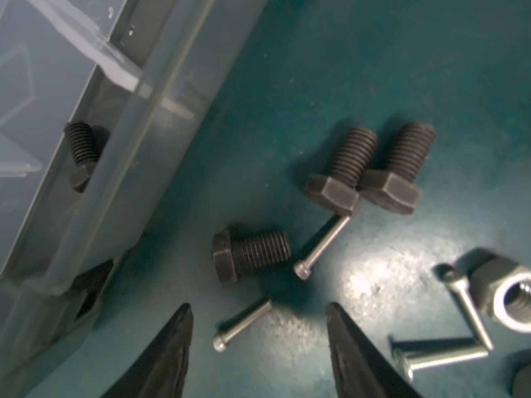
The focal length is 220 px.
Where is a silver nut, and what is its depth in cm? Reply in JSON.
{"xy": [523, 302], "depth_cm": 9.4}
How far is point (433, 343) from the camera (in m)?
0.104
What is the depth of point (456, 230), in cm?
9.8
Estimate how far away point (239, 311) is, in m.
0.116
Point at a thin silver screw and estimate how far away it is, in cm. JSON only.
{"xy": [241, 325], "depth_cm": 11.3}
